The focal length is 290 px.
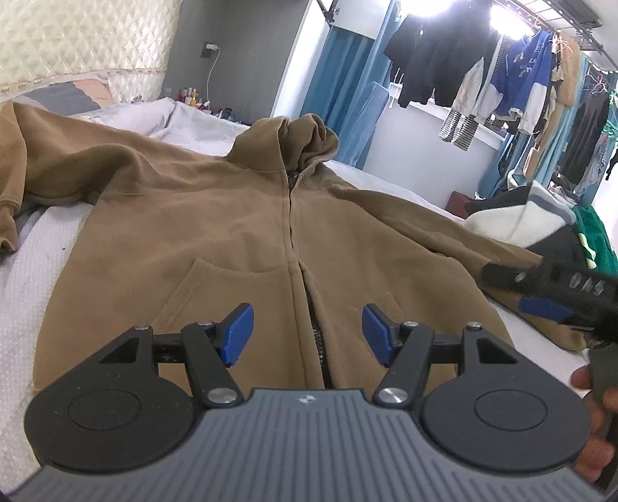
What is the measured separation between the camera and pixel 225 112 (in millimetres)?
1349

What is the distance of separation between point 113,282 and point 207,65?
1505 mm

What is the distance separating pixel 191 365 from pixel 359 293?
11.97 inches

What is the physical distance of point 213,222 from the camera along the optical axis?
1.327ft

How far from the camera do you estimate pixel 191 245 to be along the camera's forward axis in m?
0.34

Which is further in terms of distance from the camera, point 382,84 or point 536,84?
point 382,84

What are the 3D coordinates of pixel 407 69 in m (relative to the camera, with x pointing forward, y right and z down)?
(1.262, 0.506, -0.899)

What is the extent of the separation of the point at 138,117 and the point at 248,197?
1.166 feet

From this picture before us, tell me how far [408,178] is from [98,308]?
251.2cm

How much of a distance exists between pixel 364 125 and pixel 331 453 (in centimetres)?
178.1

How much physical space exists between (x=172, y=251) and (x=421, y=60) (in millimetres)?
1466

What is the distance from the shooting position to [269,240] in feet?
1.31

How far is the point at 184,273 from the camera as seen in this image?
294 millimetres

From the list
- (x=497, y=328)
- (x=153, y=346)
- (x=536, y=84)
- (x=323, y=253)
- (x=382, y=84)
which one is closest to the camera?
(x=153, y=346)

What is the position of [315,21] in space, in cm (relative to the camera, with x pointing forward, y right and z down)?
(136.9, 3.2, -132.3)

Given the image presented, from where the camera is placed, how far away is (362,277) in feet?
1.28

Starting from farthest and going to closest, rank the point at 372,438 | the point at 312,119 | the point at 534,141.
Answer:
the point at 534,141 → the point at 312,119 → the point at 372,438

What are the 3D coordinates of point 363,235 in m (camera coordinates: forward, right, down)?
(0.498, 0.091, -0.013)

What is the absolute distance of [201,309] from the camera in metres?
0.26

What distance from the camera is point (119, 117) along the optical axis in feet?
1.56

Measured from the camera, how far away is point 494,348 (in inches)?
2.94

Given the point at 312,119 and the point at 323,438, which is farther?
the point at 312,119

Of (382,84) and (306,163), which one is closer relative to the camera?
(306,163)
